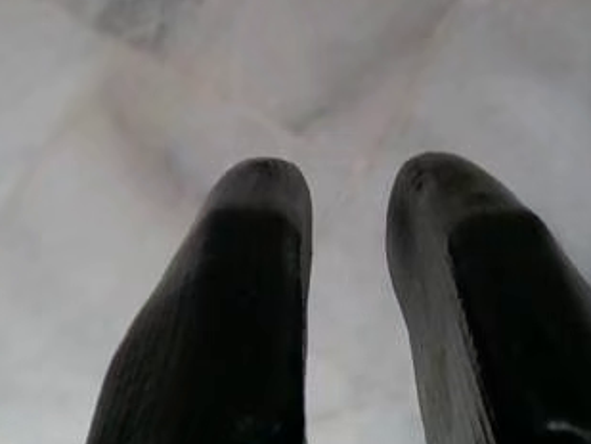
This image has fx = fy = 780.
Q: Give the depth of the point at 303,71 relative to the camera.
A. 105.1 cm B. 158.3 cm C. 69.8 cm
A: C
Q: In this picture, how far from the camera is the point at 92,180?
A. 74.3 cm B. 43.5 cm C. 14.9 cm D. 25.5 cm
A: A
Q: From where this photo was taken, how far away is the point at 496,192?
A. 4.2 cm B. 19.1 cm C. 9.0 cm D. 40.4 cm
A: C
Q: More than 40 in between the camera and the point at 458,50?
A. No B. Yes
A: A
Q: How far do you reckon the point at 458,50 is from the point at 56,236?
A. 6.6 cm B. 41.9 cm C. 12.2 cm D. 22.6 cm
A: B
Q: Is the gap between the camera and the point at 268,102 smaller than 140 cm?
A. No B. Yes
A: B
